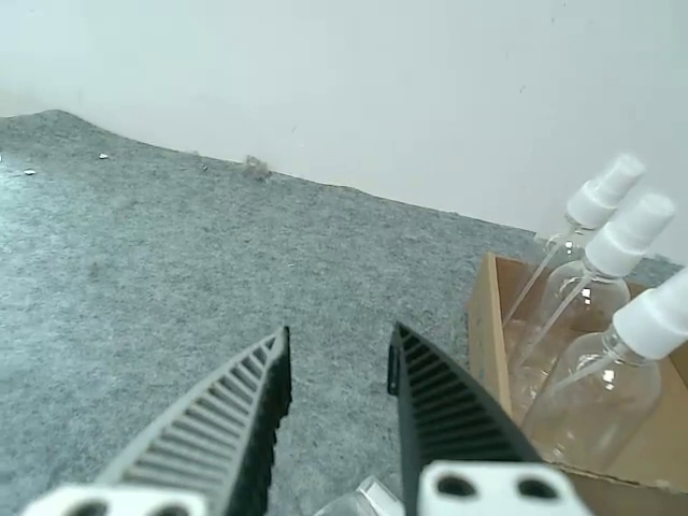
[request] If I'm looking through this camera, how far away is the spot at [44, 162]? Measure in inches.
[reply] 17 in
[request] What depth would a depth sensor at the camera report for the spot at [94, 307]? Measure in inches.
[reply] 12 in
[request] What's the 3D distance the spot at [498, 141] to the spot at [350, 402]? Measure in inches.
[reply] 11 in
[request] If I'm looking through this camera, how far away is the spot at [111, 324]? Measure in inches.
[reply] 12 in
